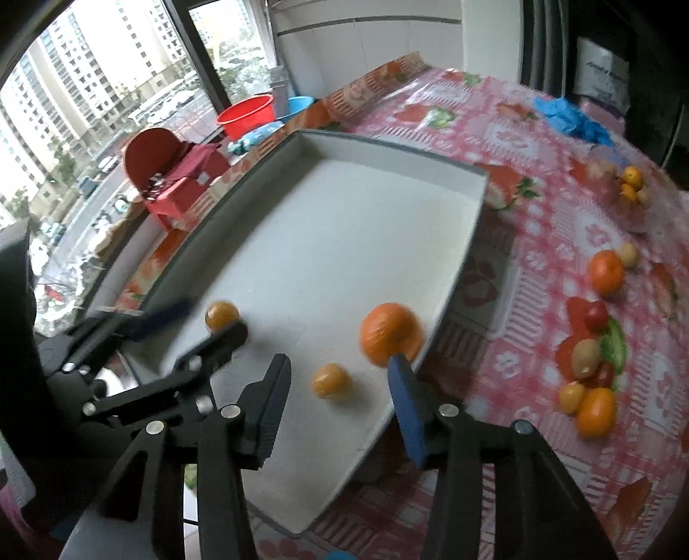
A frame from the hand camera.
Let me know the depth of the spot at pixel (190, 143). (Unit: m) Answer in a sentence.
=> Seen from the camera, the spot at pixel (190, 143) lies at a depth of 0.965 m.
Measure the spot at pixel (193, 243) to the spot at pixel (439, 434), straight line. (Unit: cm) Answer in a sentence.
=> The distance of the spot at pixel (193, 243) from the spot at pixel (439, 434) is about 23.5 cm.
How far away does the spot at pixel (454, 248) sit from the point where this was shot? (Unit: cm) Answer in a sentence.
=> From where the picture was taken, the spot at pixel (454, 248) is about 19.0 cm away.
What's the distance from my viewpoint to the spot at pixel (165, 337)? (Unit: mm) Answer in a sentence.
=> The camera sees the spot at pixel (165, 337) at a depth of 201 mm.
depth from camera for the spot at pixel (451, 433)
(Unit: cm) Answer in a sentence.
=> In camera coordinates, the spot at pixel (451, 433) has a depth of 6.5 cm.
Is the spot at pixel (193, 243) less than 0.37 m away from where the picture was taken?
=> yes
